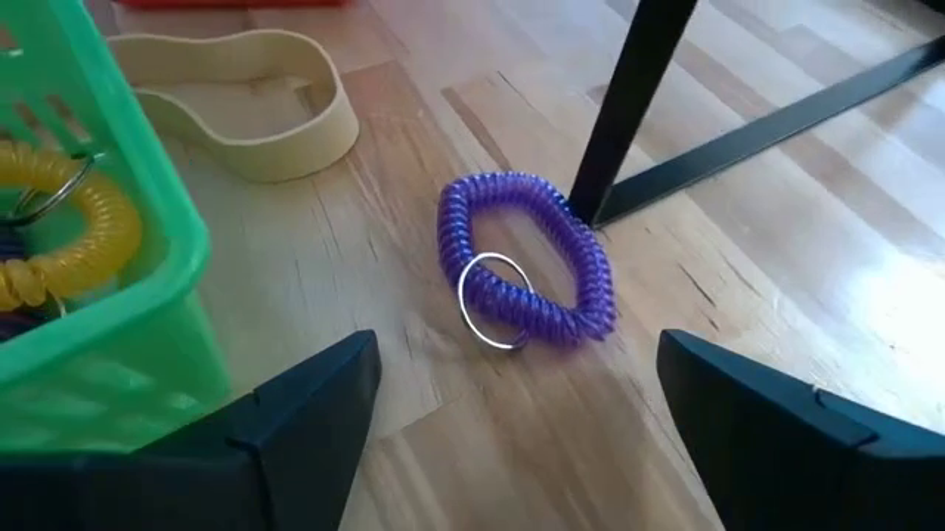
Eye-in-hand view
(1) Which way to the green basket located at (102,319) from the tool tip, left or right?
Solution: Left for the green basket located at (102,319).
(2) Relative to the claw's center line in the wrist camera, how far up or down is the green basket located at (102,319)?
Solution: 0.031 metres up in the tool frame.
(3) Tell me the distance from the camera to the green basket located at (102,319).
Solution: 0.054 metres.
